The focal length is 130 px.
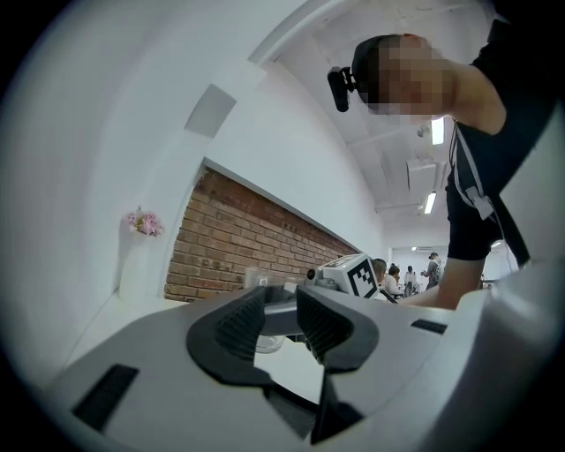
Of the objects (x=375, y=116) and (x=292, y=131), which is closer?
(x=292, y=131)

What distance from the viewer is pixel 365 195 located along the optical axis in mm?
2407

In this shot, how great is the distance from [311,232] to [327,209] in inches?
11.13

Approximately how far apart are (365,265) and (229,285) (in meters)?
0.761

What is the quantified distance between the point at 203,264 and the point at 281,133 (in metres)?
1.009

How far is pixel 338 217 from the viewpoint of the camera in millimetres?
1432

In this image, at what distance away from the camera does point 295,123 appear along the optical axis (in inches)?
39.26

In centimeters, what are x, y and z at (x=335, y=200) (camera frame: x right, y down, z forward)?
(58.3, -26.1, 138.4)

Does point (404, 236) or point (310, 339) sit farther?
point (404, 236)

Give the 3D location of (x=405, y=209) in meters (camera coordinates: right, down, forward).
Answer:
(3.124, -0.379, 2.634)

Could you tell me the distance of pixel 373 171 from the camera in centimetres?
222.1

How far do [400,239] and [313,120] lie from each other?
13.885ft

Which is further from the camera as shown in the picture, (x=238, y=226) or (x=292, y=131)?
(x=292, y=131)

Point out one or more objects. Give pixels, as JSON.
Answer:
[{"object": "cup", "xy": [270, 343]}]

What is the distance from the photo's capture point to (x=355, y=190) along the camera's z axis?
1.921 metres

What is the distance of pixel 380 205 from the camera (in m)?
3.019

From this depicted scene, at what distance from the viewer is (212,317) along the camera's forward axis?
6.1 cm

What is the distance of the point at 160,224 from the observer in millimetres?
340
